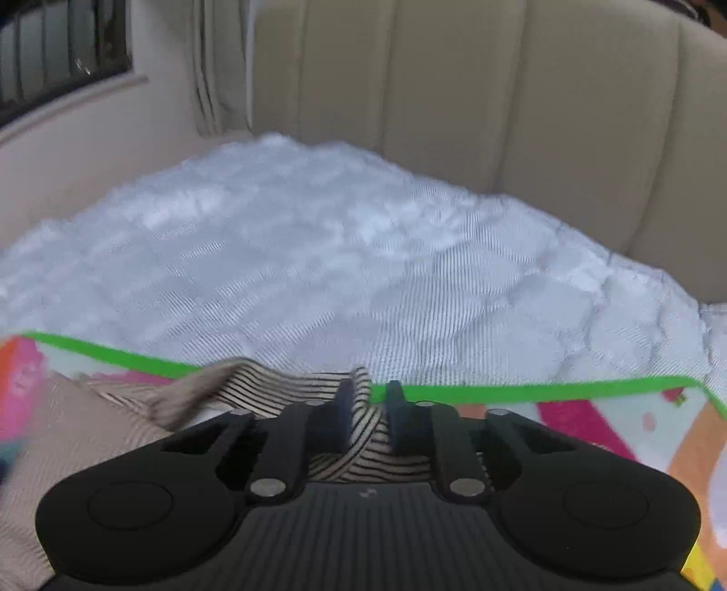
Q: whats closer to the camera point (x=637, y=375) or point (x=566, y=298)
A: Point (x=637, y=375)
Q: Quick check: how far is point (x=347, y=99) from point (x=637, y=375)? A rough figure will do. Don't use digits.
A: Twenty inches
Q: Which is farther away in this picture, point (x=545, y=282) or point (x=504, y=379)?
A: Point (x=545, y=282)
